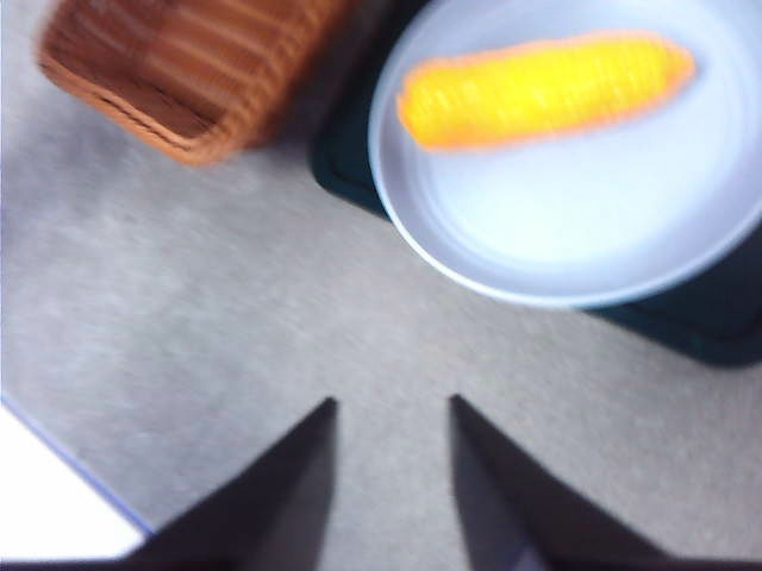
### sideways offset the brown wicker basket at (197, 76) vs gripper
Left: 5.3in

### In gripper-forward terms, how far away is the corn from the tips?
6.6in

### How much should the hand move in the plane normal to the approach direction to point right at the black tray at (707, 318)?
Right: 5.7in and down: 1.3in

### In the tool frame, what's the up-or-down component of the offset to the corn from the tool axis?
Up: 2.6in

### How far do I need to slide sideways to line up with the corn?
Right: 2.7in

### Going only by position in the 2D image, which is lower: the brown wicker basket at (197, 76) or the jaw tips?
The jaw tips

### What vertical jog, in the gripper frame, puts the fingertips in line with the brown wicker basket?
Up: 2.8in

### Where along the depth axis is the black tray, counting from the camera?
9.8in

